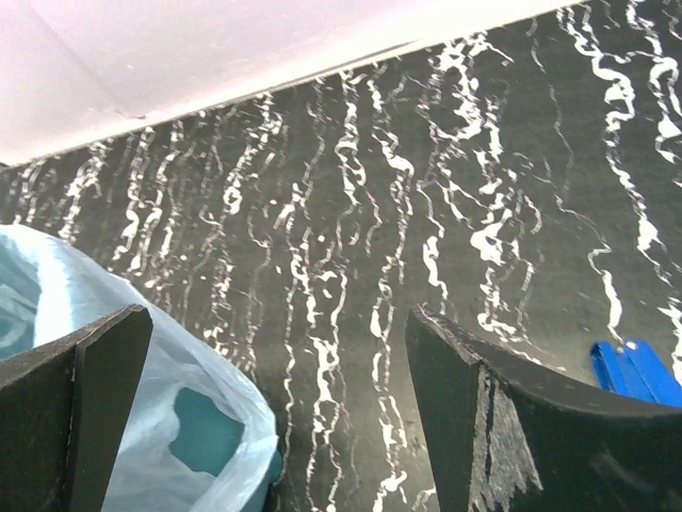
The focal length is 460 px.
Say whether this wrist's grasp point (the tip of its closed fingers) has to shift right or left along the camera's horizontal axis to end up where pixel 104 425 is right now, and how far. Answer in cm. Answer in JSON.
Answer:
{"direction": "left", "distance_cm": 3.7}

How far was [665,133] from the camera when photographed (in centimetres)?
44.6

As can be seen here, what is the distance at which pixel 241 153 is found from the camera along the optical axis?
626mm

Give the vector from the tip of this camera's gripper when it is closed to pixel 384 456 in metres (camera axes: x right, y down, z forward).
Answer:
(0.058, 0.152, 0.251)

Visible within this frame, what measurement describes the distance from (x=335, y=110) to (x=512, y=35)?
0.729 feet

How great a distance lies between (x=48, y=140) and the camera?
79.5 centimetres

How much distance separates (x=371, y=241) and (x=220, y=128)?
318mm

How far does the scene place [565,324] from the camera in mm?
400

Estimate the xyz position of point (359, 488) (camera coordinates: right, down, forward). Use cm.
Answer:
(1.5, 19.8, 39.3)

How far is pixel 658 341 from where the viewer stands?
374mm

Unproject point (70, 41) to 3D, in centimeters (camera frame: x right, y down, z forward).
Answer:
(-38.2, -30.4, 61.7)

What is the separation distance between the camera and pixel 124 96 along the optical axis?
705 millimetres

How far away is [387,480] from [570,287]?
0.226m

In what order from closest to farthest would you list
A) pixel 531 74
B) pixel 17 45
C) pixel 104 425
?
pixel 104 425 → pixel 531 74 → pixel 17 45

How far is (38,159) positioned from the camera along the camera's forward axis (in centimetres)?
81.0

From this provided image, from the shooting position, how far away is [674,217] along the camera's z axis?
41.1 centimetres

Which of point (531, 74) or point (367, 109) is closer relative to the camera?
point (531, 74)

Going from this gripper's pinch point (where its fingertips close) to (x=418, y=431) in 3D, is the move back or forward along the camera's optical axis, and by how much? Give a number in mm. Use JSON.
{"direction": "forward", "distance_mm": 251}

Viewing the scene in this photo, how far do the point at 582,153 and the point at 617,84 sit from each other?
8.6 cm

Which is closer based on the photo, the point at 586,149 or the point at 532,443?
the point at 532,443

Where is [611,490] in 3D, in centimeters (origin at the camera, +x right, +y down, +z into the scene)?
(3.4, 2.9, 6.1)

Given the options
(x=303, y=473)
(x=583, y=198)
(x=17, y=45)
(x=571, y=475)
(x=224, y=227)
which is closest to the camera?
(x=571, y=475)

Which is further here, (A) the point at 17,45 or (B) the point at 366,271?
(A) the point at 17,45

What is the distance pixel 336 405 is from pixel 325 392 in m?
0.017

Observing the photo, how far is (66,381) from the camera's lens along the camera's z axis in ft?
0.299

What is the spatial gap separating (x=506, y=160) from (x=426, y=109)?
0.392 ft

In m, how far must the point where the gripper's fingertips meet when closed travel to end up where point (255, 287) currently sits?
0.381
